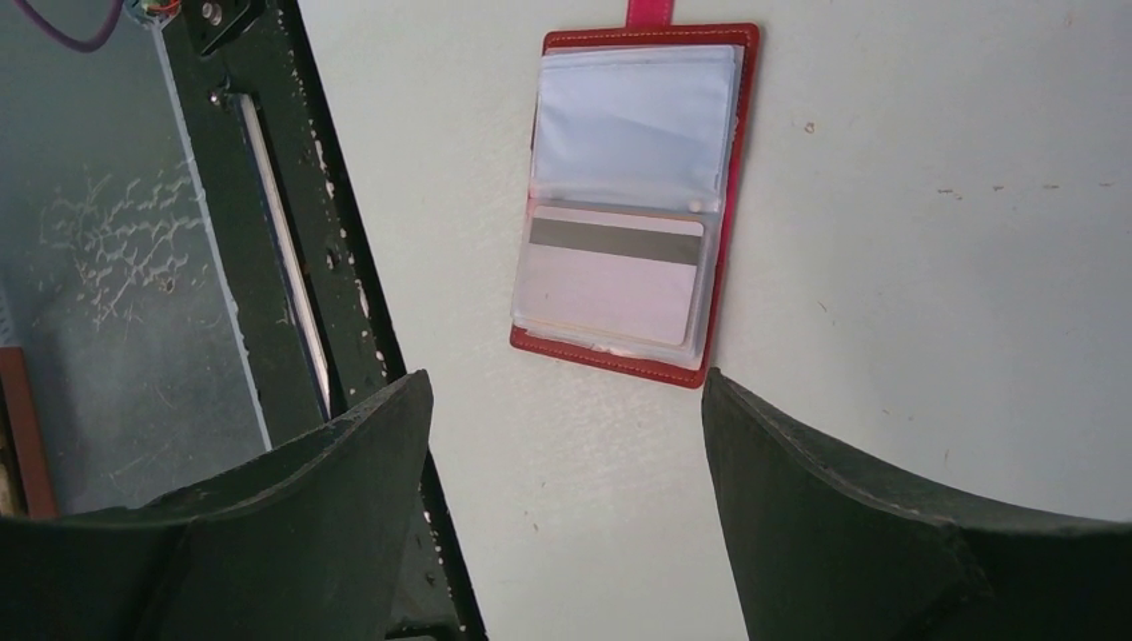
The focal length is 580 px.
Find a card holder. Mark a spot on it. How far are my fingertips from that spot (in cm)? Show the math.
Where the fingertips would meet: at (565, 386), depth: about 14.9 cm
Card holder: at (642, 87), depth: about 25.7 cm
Ahead = object depth - fingertip depth = 25.7 - 14.9 = 10.8 cm
Right of the fingertips: about 3.4 cm
Down from the fingertips: about -12.1 cm
Straight-line distance = sqrt(ahead^2 + right^2 + down^2) = sqrt(10.8^2 + 3.4^2 + (-12.1)^2) = 16.6 cm
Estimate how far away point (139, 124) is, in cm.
44.9
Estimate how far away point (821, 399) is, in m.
0.242
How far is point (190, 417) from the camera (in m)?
0.439
